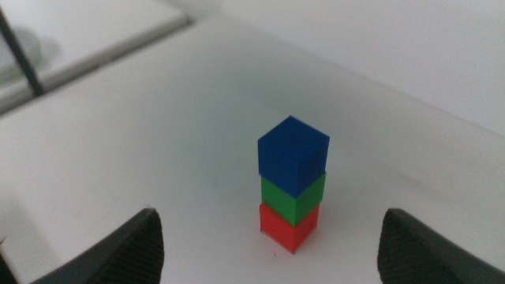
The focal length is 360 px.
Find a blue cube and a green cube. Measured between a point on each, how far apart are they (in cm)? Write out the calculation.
Blue cube: at (293, 145), depth ≈ 33.9 cm
Green cube: at (292, 208), depth ≈ 36.4 cm
Gap in the image plane ≈ 6.5 cm
Depth gap = 36.4 - 33.9 = 2.5 cm
Straight-line distance = √(gap in the image plane² + depth gap²) = √(6.5² + 2.5²) = 7.0 cm
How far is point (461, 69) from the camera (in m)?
0.537
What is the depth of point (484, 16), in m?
0.480
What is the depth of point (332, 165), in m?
0.514
